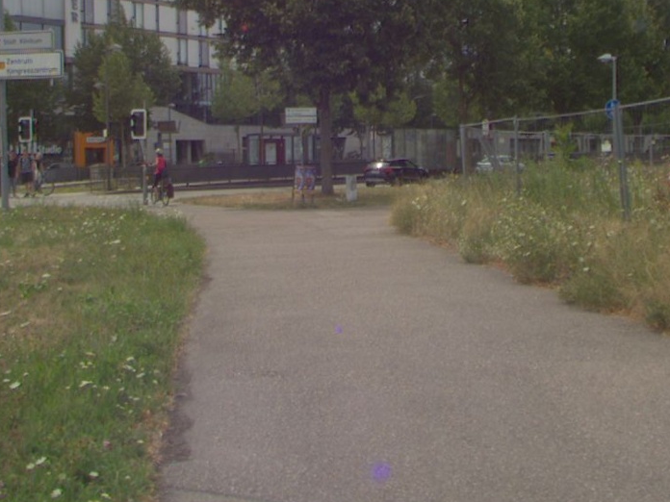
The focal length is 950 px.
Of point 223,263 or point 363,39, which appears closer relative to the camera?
point 223,263

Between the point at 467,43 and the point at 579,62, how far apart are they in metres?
8.78

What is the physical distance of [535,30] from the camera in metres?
45.9

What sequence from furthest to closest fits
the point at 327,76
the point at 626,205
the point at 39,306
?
1. the point at 327,76
2. the point at 626,205
3. the point at 39,306

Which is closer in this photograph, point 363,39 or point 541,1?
point 363,39

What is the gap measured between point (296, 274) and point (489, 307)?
359 centimetres

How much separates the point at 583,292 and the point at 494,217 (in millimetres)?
4917

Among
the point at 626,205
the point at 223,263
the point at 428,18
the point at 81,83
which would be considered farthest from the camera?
the point at 81,83

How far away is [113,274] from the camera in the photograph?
11193 mm

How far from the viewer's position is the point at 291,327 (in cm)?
823

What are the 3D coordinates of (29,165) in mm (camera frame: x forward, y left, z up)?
(37417, 12365, 3305)

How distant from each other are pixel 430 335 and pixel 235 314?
83.4 inches

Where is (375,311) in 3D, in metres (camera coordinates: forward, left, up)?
(9.01, -0.38, -0.53)

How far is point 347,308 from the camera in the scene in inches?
364

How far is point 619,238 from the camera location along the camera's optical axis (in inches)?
377

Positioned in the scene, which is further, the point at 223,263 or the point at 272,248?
the point at 272,248

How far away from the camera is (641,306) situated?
804 centimetres

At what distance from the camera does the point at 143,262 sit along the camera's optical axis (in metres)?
11.4

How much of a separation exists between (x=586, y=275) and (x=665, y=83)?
46.9 meters

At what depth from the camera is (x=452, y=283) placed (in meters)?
10.7

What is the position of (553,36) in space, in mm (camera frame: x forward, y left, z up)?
(46626, -10745, 10251)

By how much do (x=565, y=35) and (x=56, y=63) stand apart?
1155 inches

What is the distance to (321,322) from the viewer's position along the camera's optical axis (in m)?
8.39
